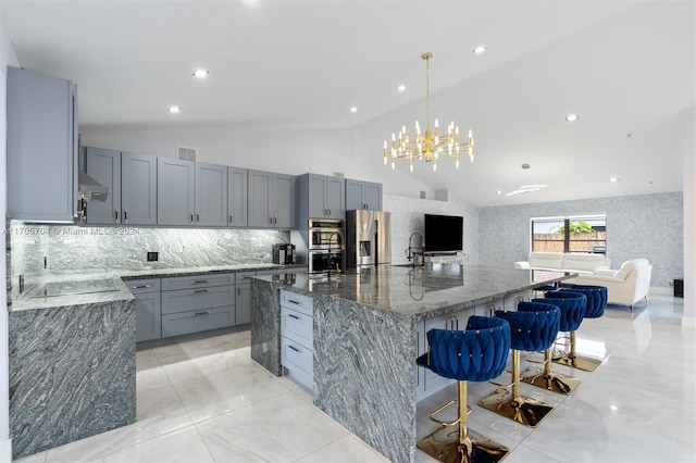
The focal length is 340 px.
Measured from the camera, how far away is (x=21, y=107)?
2115mm

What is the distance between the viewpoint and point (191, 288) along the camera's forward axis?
4086mm

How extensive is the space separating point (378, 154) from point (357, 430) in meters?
5.70

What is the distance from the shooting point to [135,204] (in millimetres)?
3951

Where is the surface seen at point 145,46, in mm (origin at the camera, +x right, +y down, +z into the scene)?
(-1356, -1240, 2289)

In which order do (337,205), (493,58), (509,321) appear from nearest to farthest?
1. (509,321)
2. (493,58)
3. (337,205)

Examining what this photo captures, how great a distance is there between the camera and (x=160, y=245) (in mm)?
4406

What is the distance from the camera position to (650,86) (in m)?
4.44

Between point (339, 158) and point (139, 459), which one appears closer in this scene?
point (139, 459)

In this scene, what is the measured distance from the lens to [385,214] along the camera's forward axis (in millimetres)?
6090

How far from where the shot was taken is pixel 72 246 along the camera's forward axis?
12.5 feet

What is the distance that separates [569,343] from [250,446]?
3.23 meters

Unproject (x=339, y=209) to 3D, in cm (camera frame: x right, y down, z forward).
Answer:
(-14, -37, 574)

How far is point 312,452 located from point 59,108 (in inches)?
107

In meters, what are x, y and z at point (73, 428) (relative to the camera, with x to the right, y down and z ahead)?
(-1.73, 1.24, 2.15)

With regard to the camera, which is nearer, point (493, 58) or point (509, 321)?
point (509, 321)

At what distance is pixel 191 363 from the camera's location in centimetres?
346

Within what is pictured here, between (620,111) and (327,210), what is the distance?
15.0ft

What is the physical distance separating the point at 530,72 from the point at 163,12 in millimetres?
4291

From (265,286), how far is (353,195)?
311 cm

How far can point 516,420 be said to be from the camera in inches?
92.8

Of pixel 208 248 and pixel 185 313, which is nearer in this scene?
pixel 185 313

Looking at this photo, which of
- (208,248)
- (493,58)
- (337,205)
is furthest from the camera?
(337,205)
